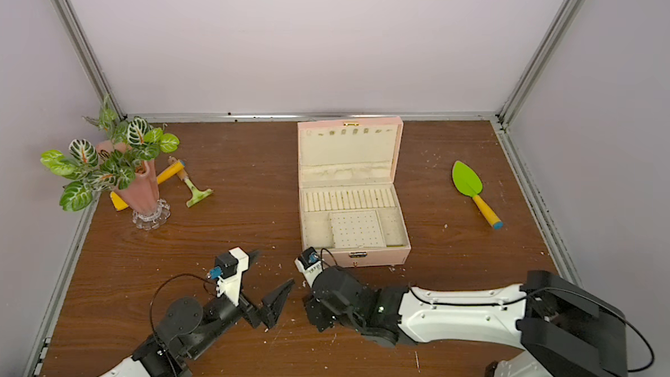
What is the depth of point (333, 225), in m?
0.916
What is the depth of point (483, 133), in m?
1.205
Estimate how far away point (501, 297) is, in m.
0.496
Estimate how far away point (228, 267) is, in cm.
64.1
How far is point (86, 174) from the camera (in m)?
0.766
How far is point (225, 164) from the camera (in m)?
1.137
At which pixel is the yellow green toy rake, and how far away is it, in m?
(197, 195), 1.056 m
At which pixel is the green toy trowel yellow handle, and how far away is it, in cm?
(466, 180), 109.1 cm
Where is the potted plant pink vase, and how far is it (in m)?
(123, 162), 0.874 m
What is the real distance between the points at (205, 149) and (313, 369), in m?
0.638
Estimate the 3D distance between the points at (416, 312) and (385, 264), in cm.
35.6
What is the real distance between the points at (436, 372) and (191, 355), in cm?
47.7
